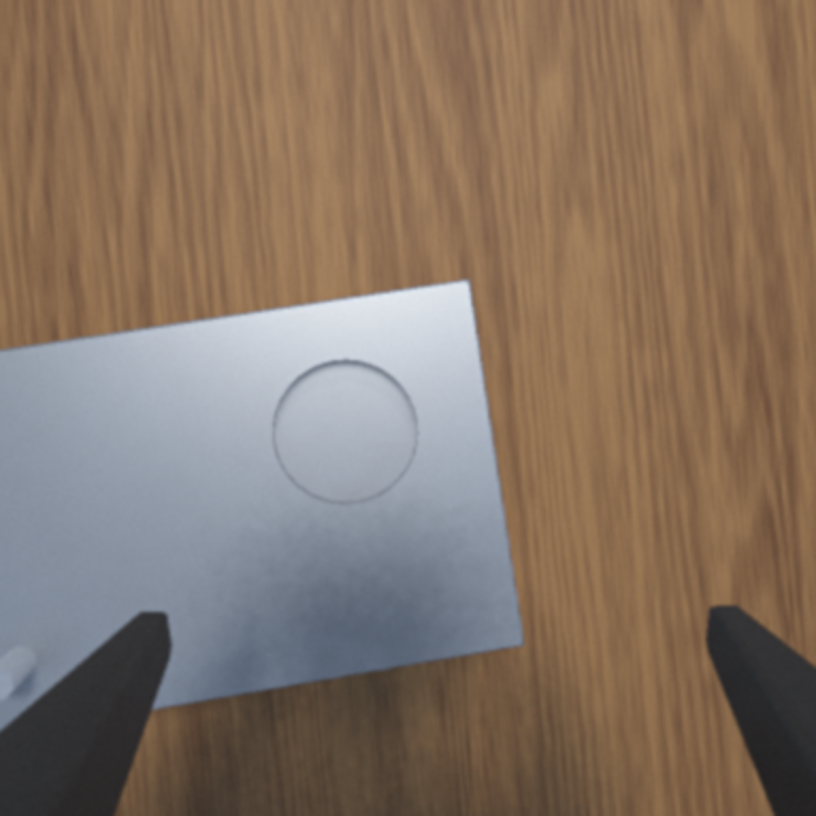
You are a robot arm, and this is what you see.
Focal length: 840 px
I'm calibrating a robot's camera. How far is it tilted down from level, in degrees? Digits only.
84
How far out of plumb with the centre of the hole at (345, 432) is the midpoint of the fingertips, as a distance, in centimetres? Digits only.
2.0
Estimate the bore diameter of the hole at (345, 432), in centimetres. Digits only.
3.1
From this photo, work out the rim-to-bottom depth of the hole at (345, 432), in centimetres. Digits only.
0.4
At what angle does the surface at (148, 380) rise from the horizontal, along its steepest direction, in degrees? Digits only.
0
